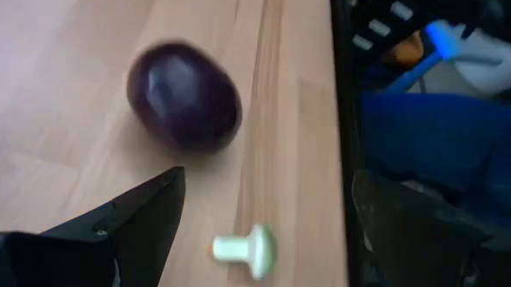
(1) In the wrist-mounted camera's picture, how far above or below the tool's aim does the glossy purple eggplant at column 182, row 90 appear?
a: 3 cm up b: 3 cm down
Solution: a
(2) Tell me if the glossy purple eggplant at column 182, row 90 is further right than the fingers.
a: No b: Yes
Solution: a
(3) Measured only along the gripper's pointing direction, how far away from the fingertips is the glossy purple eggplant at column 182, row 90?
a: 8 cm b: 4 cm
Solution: b
